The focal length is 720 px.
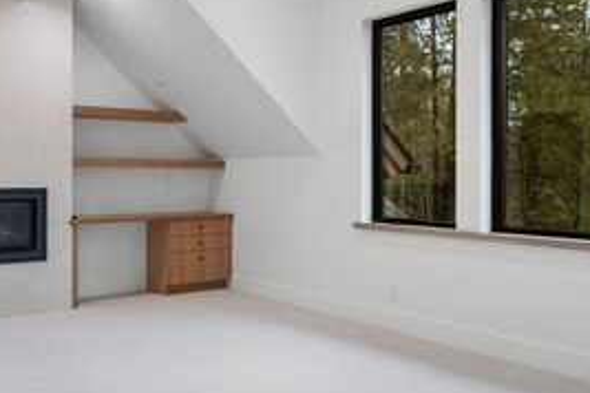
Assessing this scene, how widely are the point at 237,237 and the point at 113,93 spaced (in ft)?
6.10

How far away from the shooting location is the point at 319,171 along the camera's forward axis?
242 inches

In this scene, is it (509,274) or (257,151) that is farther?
(257,151)

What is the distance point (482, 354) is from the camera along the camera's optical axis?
4.86 meters

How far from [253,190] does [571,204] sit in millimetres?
3125

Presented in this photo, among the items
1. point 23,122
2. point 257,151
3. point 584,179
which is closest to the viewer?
point 584,179

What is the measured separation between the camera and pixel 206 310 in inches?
240

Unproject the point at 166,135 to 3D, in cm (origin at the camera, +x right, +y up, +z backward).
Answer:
(-132, 62, -723)

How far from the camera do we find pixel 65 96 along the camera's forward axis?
5889 millimetres

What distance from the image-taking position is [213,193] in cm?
758

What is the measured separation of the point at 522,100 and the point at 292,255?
2490mm

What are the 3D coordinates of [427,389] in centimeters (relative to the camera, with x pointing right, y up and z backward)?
(70, -104, -403)

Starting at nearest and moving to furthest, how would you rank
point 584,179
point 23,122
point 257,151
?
point 584,179 → point 23,122 → point 257,151

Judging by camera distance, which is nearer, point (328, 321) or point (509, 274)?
point (509, 274)

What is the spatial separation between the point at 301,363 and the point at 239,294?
246 cm

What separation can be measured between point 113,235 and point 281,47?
248cm

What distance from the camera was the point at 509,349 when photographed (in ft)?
15.5

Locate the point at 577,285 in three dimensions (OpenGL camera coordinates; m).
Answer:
(1.61, -0.51, -4.37)

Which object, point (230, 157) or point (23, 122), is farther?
point (230, 157)

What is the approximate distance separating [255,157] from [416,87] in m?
1.92

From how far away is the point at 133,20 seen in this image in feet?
19.2

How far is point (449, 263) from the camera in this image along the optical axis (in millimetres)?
5104

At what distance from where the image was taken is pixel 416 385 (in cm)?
411
